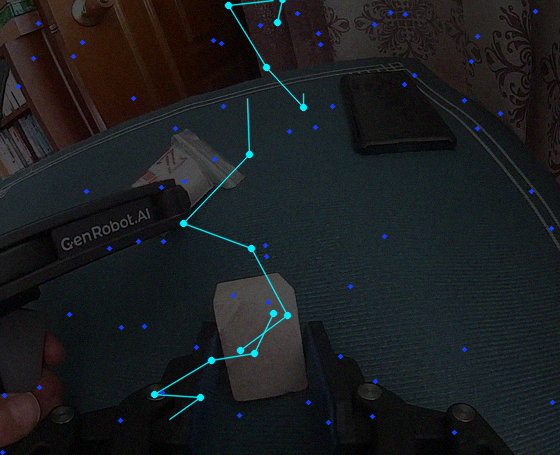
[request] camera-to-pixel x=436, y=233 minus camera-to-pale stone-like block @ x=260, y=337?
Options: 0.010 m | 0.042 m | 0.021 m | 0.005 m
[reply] 0.042 m
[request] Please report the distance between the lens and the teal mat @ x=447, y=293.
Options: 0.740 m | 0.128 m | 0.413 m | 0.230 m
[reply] 0.128 m
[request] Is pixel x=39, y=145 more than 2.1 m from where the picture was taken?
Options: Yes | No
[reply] No
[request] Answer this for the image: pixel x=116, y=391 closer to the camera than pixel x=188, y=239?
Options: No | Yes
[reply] Yes
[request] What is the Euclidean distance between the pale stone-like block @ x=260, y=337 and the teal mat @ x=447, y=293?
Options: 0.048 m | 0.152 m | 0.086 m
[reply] 0.086 m
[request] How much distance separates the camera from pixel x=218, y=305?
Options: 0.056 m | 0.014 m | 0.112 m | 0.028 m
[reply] 0.112 m
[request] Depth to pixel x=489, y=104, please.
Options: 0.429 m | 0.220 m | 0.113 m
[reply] 0.220 m
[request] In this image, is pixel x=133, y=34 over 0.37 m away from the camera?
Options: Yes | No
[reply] Yes
